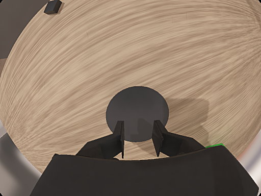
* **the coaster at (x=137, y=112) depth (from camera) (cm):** 13.6
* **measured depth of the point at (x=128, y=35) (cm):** 10.7
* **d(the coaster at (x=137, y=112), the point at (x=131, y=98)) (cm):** 2.2
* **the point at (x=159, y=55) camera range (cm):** 11.6
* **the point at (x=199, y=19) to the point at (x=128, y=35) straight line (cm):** 11.8
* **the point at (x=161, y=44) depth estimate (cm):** 11.1
